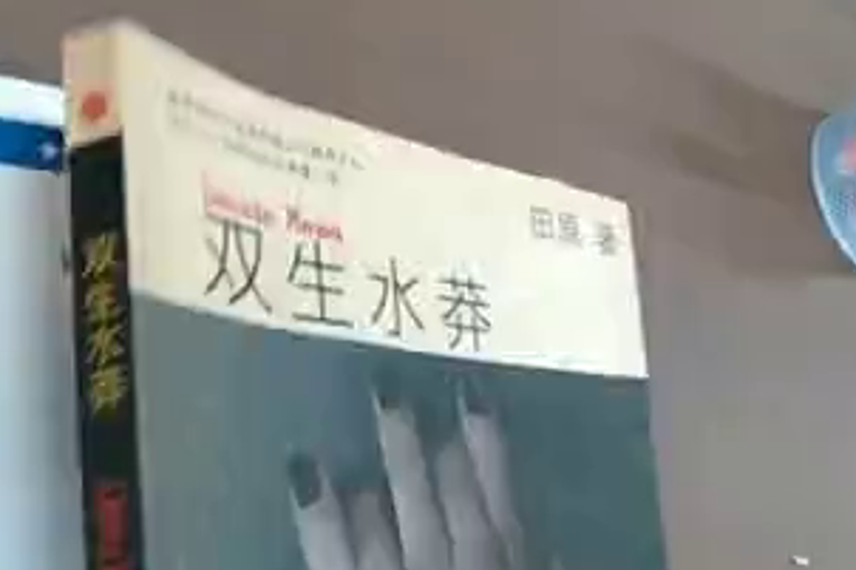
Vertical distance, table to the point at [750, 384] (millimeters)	0
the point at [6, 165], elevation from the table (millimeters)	46
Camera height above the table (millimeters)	242
